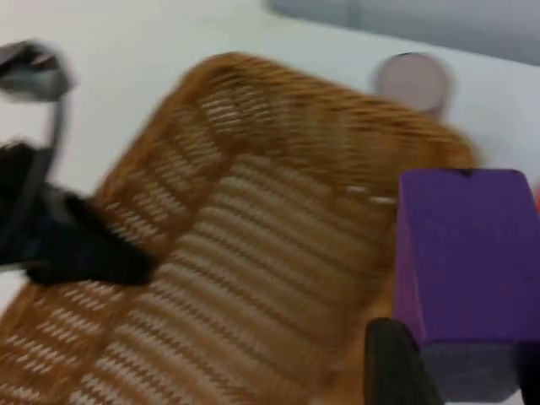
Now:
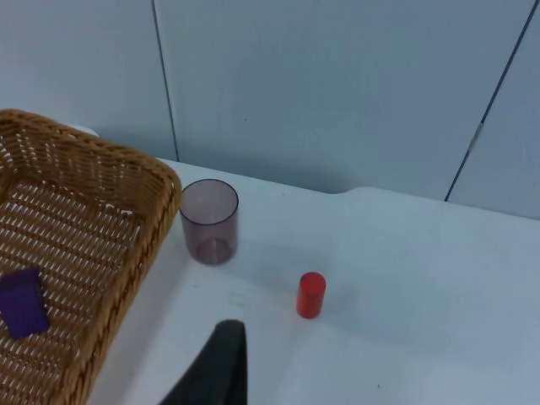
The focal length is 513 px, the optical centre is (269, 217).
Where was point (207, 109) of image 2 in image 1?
out of view
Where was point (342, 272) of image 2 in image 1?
out of view
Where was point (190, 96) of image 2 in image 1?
out of view
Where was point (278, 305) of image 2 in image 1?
hidden
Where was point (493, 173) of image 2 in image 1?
out of view
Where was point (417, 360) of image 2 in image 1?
out of view
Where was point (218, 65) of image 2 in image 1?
out of view
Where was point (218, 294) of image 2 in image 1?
hidden
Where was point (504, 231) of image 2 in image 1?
out of view
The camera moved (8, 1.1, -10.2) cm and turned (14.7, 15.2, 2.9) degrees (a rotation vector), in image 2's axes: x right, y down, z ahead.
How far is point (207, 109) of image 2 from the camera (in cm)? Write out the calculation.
Same point in image 1: out of view, so can't triangulate
Estimated depth ≈ 71.8 cm
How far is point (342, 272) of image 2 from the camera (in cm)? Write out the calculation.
Same point in image 1: out of view, so can't triangulate
Estimated depth ≈ 65.4 cm
